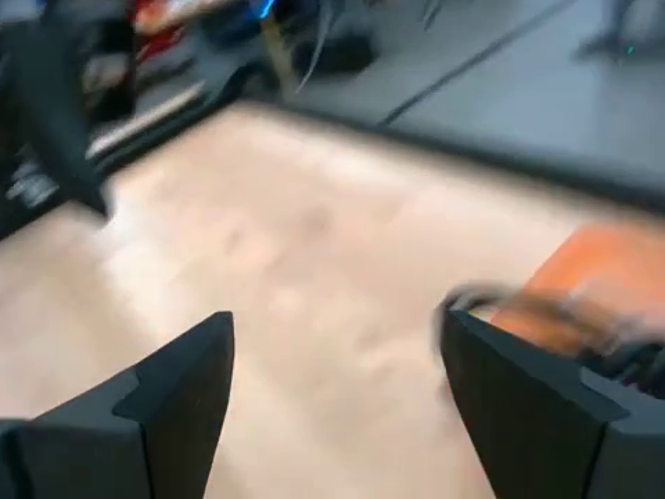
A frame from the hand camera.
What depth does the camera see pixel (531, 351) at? 3.3 inches
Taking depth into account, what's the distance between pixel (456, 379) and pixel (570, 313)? 3.9 inches
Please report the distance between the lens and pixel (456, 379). 3.9 inches
